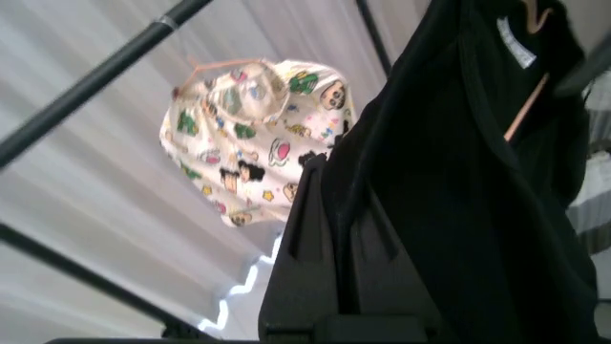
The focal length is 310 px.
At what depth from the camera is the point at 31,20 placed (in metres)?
0.767

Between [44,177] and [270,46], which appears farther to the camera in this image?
[270,46]

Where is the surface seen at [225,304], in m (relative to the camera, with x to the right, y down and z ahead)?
(-0.360, 0.611, 1.450)

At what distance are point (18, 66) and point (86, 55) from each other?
0.150m

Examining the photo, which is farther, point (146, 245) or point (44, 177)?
point (146, 245)

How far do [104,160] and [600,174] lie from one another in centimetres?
132.8

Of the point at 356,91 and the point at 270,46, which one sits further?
the point at 356,91

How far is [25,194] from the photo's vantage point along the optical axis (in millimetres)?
884

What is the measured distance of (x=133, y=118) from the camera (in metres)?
1.001

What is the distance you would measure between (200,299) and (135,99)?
0.873m

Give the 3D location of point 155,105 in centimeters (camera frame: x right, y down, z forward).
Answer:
(-49.1, -22.6, 103.0)

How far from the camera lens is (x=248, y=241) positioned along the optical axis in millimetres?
1422

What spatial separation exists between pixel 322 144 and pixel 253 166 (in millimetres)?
161

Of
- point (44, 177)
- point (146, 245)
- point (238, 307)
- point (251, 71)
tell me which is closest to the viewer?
point (251, 71)

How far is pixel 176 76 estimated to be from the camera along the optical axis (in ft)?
3.350

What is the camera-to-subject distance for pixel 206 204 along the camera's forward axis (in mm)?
1250

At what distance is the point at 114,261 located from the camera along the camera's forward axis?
108.9 cm

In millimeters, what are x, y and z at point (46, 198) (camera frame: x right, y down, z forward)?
(-765, 74, 918)

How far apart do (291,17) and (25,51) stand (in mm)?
833

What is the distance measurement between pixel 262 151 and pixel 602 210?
34.19 inches

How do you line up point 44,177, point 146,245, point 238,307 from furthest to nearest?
point 238,307 → point 146,245 → point 44,177

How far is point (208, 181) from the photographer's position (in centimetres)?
69.3

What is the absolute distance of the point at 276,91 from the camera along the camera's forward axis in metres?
0.493
